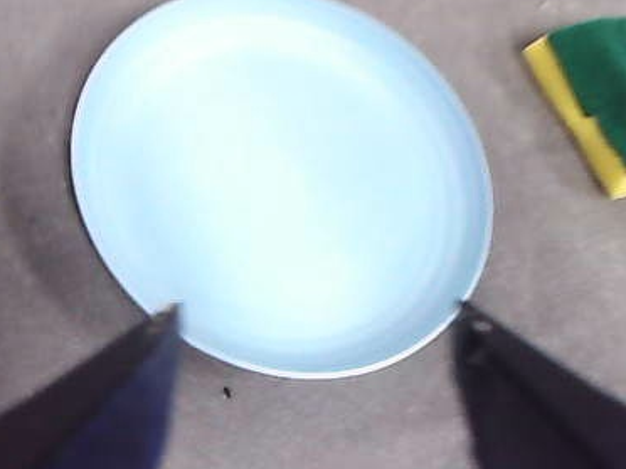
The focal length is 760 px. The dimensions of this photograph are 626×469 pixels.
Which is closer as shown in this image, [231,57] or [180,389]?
[180,389]

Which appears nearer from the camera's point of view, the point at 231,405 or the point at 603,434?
the point at 603,434

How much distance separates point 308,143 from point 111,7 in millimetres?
124

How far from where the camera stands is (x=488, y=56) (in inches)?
18.00

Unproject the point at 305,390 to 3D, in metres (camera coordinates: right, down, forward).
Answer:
(-0.003, 0.069, 0.343)

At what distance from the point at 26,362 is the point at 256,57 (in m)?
0.186

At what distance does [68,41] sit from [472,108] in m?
0.224

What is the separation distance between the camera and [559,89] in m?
0.451

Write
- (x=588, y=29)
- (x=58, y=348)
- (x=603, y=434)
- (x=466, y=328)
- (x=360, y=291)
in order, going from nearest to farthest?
(x=603, y=434)
(x=466, y=328)
(x=58, y=348)
(x=360, y=291)
(x=588, y=29)

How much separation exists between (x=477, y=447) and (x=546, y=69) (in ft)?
1.230

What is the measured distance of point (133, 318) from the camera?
330mm

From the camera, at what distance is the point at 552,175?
0.436m

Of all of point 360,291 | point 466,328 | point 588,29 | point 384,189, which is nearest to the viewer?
point 466,328

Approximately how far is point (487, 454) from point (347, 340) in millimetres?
231

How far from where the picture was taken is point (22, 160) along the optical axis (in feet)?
1.120

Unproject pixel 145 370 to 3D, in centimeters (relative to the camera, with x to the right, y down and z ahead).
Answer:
(-2.4, 1.9, 11.0)

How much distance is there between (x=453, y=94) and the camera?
40.9 centimetres

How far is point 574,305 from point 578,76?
137 millimetres

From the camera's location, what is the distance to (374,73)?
0.410 metres

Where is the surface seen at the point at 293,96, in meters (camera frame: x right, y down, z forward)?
(-0.010, -0.072, 0.393)

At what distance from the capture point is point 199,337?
316 millimetres

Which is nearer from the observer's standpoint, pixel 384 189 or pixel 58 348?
pixel 58 348

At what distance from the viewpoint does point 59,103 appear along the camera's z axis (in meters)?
0.358
